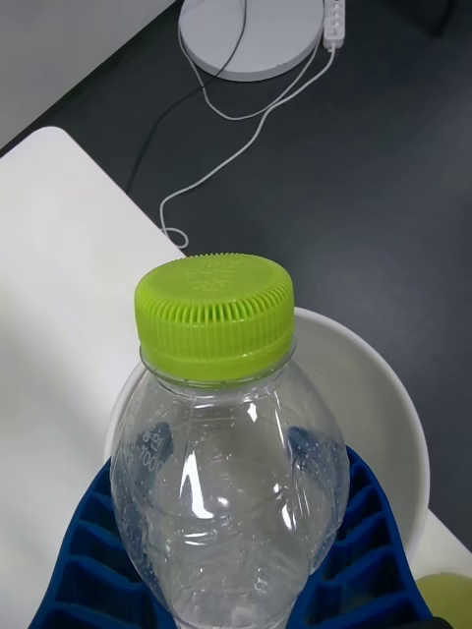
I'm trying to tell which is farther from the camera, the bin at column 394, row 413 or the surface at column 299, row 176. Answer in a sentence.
Of the bin at column 394, row 413 and the surface at column 299, row 176, the one farther from the camera is the surface at column 299, row 176.
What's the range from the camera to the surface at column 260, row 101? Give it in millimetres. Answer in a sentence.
From the viewpoint of this photo, the surface at column 260, row 101 is 1452 mm away.
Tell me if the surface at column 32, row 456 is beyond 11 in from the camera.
yes
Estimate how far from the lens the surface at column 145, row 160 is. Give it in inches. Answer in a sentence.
The surface at column 145, row 160 appears at a camera distance of 56.9 in.
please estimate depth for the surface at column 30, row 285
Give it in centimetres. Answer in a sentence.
The surface at column 30, row 285 appears at a camera distance of 54.7 cm.
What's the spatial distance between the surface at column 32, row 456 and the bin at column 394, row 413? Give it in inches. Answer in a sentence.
The Euclidean distance from the surface at column 32, row 456 to the bin at column 394, row 413 measures 17.5 in.
